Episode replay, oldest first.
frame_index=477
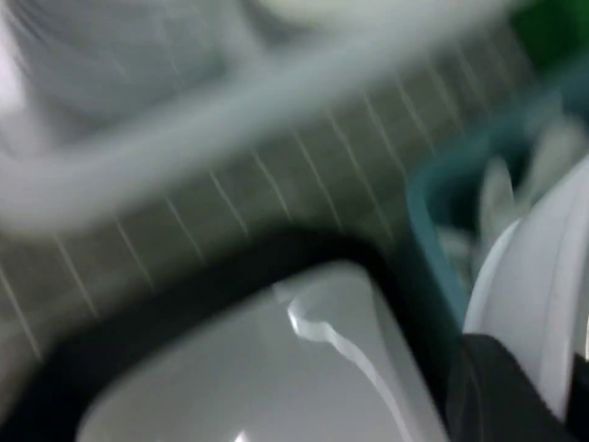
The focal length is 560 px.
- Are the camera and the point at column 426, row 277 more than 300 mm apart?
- Yes
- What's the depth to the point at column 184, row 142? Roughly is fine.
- 260 mm, roughly.
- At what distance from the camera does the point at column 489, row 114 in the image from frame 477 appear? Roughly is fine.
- Maybe 530 mm.
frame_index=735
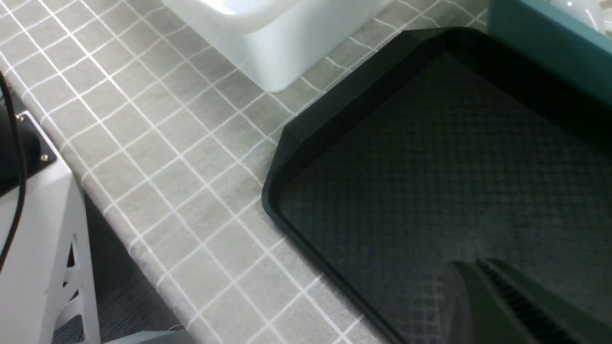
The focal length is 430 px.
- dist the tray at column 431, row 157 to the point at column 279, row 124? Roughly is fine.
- It comes to 157 mm.
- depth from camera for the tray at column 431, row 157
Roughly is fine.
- It's roughly 423 mm from the lens.
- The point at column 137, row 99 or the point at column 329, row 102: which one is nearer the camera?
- That's the point at column 329, row 102.
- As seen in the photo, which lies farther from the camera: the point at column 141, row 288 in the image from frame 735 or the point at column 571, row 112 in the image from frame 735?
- The point at column 141, row 288 in the image from frame 735, by depth.
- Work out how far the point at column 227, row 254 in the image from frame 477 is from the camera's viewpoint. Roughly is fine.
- Close to 403 mm.
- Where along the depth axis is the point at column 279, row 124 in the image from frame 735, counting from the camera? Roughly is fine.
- 454 mm.
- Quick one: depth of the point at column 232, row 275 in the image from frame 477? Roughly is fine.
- Close to 399 mm.
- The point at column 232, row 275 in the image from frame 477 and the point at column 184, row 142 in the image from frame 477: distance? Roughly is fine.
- Just about 159 mm.
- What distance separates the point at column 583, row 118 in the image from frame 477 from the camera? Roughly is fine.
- Estimated at 450 mm.
